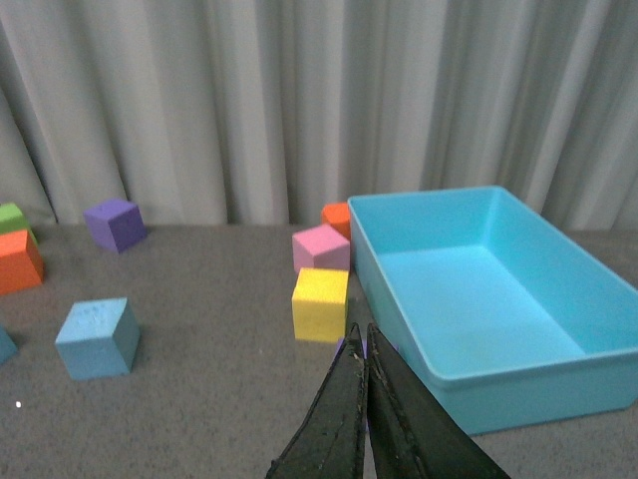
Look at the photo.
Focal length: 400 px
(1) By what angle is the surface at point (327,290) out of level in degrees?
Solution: 0
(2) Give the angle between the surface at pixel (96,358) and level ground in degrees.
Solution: 89
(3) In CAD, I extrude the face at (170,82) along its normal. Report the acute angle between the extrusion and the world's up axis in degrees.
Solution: 89
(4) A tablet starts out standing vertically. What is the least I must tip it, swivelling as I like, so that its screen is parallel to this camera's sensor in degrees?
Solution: 31
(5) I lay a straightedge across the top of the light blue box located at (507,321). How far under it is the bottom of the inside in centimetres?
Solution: 10
